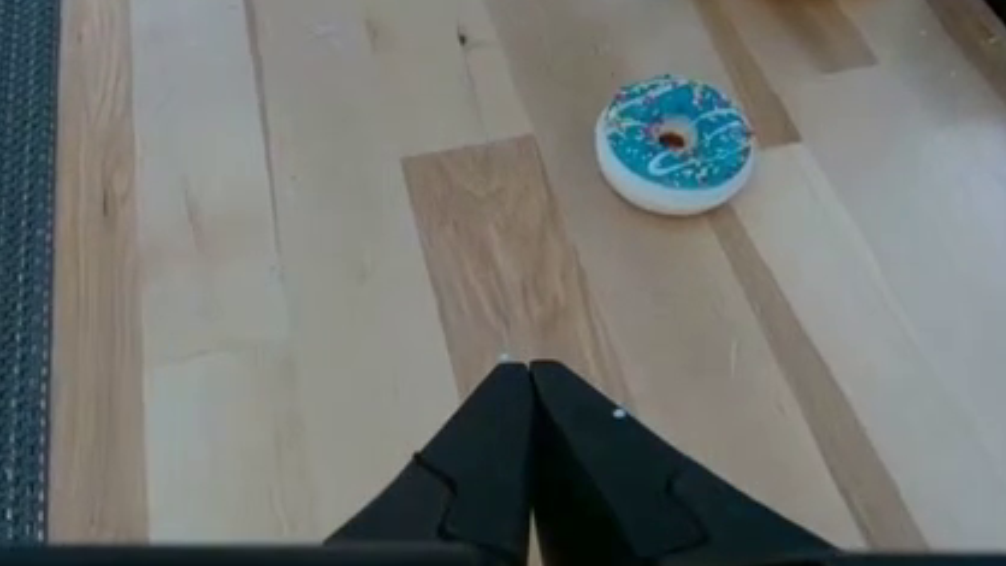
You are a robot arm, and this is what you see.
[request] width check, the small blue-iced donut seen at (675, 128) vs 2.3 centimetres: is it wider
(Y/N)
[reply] Y
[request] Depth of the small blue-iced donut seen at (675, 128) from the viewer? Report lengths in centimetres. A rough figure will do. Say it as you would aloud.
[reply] twenty-four centimetres
